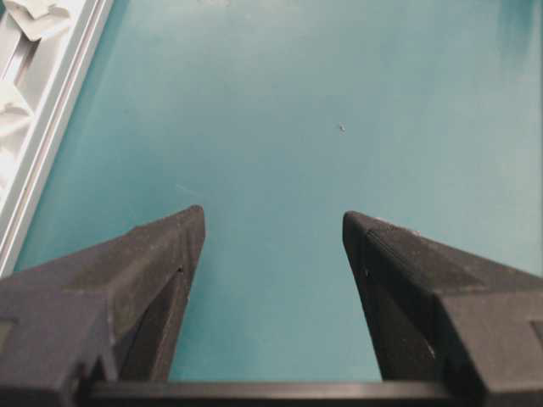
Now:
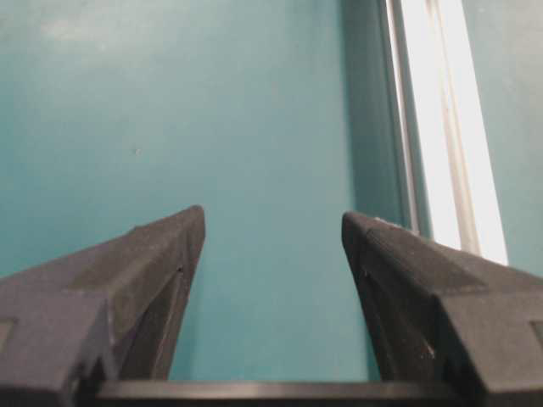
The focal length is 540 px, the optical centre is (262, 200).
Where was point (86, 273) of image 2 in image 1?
on the gripper
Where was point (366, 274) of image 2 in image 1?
on the gripper
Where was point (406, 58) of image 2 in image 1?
out of view
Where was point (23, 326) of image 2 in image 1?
on the gripper
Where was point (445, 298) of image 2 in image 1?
on the gripper
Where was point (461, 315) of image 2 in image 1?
on the gripper
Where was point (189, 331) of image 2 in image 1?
hidden
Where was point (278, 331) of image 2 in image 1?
hidden
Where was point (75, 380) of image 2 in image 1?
on the gripper
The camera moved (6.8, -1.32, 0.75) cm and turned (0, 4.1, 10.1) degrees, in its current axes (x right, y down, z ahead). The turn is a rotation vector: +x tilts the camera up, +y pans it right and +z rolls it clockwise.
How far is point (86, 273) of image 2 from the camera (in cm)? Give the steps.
Match in image 1: it moves with the camera, so can't triangulate
Depth ≈ 10.6 cm
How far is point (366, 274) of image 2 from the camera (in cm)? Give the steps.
Match in image 1: it moves with the camera, so can't triangulate
Depth ≈ 13.9 cm
